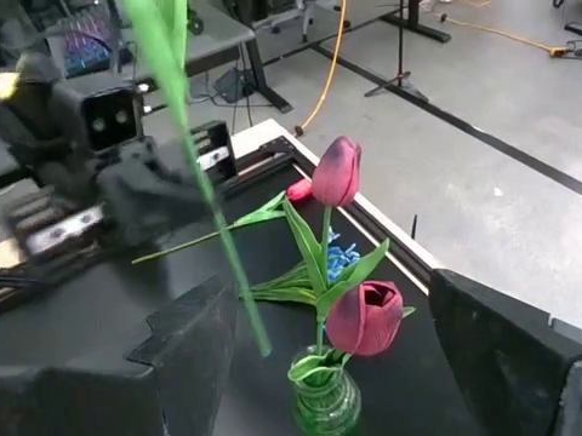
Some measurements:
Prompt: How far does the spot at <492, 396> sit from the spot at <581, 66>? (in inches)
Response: 122.6

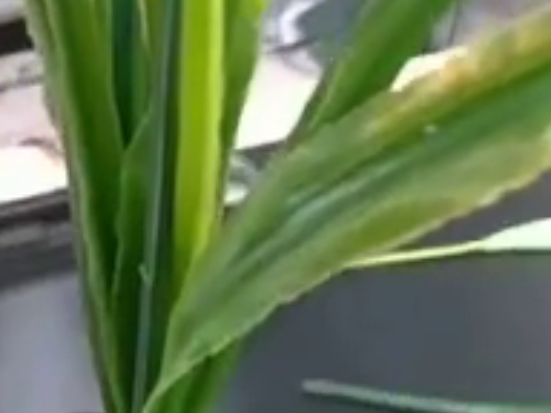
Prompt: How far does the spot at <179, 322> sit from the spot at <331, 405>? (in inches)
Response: 16.7

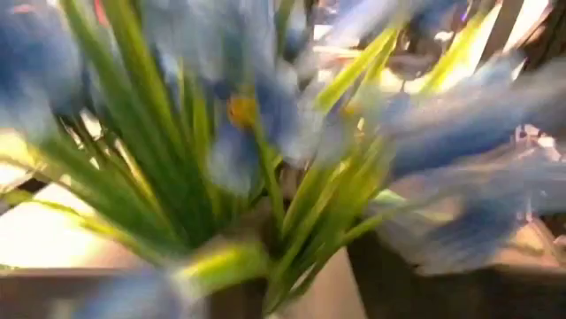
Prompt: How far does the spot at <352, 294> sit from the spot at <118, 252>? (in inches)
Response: 10.7

